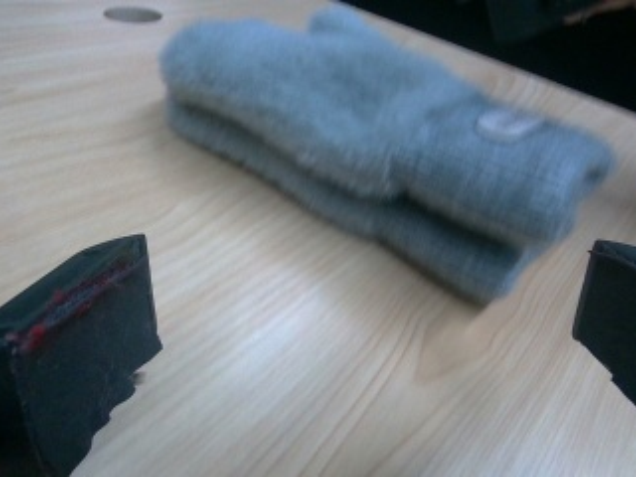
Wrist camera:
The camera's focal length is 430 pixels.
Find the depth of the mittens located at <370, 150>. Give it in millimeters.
179
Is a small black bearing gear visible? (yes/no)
no
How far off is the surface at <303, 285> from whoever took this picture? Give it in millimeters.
175
